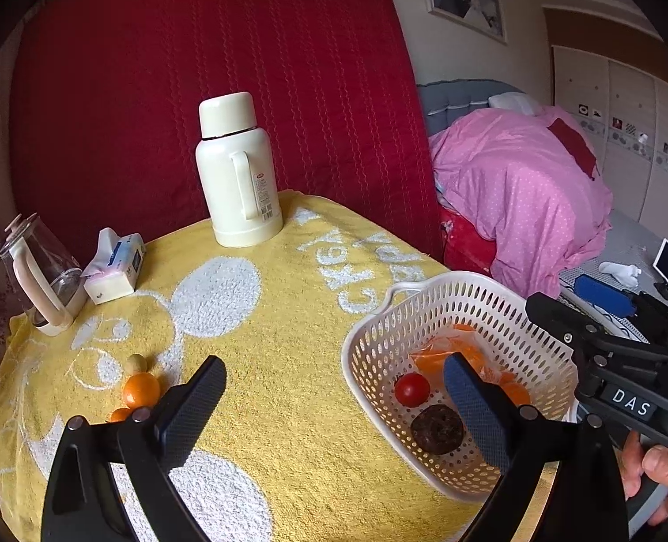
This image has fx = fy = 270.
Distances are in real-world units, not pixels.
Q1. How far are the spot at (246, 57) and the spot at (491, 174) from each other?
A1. 105.0 centimeters

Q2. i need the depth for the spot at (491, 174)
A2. 94.4 centimeters

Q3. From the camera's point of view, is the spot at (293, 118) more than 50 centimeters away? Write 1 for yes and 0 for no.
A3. 1

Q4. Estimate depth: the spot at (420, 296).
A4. 22.3 centimeters

